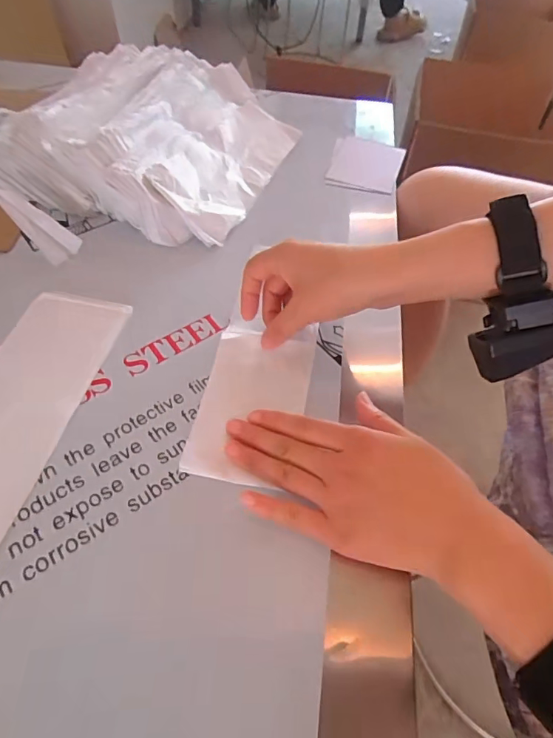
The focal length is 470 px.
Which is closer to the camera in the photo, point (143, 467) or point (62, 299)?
point (143, 467)

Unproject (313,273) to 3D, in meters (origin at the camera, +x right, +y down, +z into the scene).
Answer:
(0.025, -0.065, 0.319)

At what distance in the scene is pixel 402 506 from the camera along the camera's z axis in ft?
0.863

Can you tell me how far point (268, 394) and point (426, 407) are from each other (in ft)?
2.137

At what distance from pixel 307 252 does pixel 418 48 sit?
250.9 centimetres

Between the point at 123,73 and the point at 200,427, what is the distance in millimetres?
462

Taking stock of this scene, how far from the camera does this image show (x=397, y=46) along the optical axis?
231.1 centimetres

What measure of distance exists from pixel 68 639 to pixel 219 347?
0.724 feet

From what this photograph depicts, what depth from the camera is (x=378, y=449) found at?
29.0 centimetres

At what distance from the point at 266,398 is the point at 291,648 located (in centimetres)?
17.0

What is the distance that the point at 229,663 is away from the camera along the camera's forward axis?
0.830 feet

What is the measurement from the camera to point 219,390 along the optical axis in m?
0.367

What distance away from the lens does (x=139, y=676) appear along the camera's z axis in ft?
0.810

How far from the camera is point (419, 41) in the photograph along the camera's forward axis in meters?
2.287

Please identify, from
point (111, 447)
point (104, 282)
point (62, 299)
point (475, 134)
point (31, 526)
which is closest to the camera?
point (31, 526)

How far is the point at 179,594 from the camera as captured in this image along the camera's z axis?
0.922ft

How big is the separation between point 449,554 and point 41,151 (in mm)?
481

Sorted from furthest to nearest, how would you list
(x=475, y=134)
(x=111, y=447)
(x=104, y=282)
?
(x=475, y=134)
(x=104, y=282)
(x=111, y=447)

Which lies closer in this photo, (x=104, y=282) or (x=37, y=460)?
(x=37, y=460)

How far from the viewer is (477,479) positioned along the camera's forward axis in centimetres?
87.3

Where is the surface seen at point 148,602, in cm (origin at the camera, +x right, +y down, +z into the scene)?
(-7.6, 13.8, 27.7)

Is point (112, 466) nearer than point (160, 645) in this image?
No

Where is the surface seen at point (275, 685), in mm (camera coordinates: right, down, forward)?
(-1, 165, 244)
